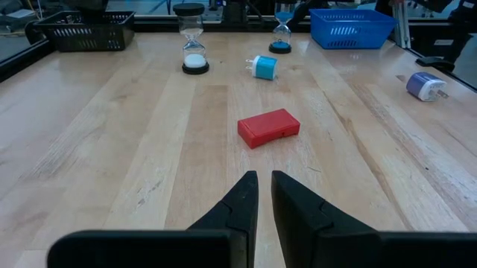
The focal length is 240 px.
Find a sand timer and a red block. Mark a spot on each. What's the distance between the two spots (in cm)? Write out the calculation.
Sand timer: pixel (196, 69), depth ~ 39.3 cm
Red block: pixel (273, 125), depth ~ 26.1 cm
Offset across the image ~ 14.5 cm
Depth offset = 39.3 - 26.1 = 13.2 cm
Distance = sqrt(offset across the image**2 + depth offset**2) = sqrt(14.5**2 + 13.2**2) = 19.6 cm
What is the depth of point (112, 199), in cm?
20.2
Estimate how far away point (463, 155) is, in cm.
24.9
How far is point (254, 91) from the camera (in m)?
0.35
